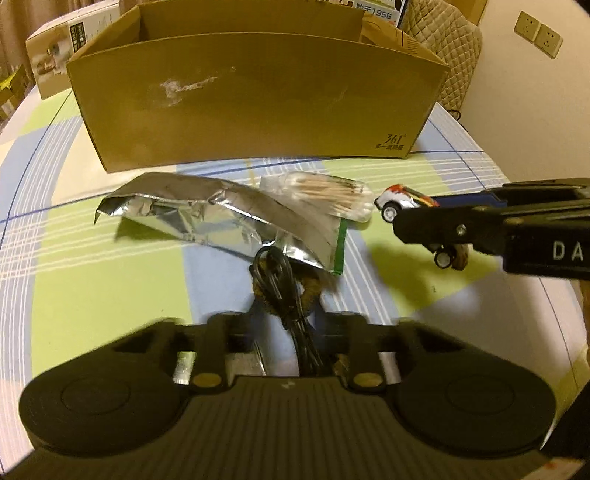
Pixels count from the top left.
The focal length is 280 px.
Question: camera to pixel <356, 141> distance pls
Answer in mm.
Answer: 261 millimetres

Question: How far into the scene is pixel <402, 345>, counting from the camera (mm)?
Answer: 77 millimetres

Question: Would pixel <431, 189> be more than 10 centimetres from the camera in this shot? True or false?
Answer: true

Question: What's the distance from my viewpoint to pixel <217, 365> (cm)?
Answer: 6.7 centimetres

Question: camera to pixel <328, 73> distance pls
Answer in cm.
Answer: 18.9 centimetres

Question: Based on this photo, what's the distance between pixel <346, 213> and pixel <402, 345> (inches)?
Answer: 5.7 inches

